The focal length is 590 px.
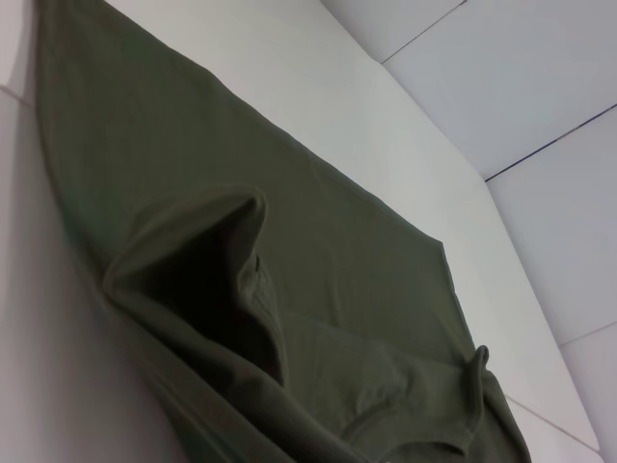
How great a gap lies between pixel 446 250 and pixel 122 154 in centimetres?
52.5

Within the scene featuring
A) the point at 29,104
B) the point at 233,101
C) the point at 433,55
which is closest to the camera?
the point at 29,104

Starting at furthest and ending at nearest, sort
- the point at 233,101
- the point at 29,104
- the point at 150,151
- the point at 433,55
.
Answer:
the point at 433,55
the point at 233,101
the point at 150,151
the point at 29,104

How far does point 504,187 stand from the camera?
122.2 centimetres

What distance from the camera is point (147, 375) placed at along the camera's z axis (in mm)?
264

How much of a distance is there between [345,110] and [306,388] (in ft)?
1.415

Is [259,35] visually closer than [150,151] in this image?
No

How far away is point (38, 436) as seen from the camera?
21.7cm

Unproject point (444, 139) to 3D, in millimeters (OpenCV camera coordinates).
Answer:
(272, -183, 1123)

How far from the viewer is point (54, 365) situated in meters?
0.237

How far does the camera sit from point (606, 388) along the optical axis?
940 mm

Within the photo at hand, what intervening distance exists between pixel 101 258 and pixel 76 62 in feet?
0.428

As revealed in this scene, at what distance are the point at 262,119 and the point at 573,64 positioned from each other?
2.529 feet

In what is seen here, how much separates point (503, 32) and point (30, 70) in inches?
33.63

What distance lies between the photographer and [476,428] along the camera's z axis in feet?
1.727

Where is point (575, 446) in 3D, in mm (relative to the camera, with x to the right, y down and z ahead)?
(365, 282, 793)

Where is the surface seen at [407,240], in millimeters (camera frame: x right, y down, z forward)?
(116, 6, 645)

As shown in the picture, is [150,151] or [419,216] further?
[419,216]

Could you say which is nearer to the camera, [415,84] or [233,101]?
[233,101]

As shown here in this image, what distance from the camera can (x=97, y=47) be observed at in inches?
14.32

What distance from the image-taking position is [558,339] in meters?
1.023

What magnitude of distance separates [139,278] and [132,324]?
2.4 cm

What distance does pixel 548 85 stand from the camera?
1075 mm
